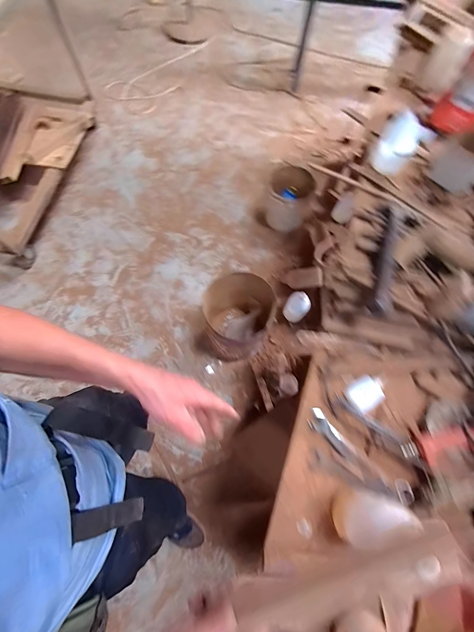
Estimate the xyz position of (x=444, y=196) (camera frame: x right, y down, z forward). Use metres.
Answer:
(0.601, -0.348, 0.814)

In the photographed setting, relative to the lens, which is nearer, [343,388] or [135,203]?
[343,388]

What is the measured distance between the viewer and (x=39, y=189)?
5.083 feet

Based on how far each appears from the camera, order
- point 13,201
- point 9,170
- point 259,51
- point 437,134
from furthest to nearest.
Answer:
1. point 259,51
2. point 13,201
3. point 9,170
4. point 437,134

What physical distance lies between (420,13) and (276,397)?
1673 mm

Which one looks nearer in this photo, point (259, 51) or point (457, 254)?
point (457, 254)

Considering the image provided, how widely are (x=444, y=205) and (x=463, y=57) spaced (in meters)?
0.54

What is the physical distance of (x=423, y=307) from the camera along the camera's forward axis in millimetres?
658

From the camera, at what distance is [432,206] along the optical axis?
828mm

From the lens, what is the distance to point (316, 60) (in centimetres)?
204.0

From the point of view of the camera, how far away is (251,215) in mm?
1636

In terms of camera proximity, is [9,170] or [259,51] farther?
[259,51]

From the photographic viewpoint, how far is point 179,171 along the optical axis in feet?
5.68

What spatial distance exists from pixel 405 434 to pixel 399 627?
12.31 inches

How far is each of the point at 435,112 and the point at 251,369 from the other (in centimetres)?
117.2

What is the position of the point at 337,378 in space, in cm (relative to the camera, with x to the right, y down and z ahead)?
(22.8, 14.2, 63.7)

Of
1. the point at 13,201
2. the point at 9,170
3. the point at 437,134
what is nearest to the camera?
the point at 437,134

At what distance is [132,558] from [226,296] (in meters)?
0.91

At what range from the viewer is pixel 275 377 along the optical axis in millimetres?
1287

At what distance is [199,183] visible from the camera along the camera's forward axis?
5.626 feet

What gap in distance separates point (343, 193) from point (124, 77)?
1.94 metres

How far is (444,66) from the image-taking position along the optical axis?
3.103 feet

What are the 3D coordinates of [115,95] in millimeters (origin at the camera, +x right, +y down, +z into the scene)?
(-872, -1578, 2009)
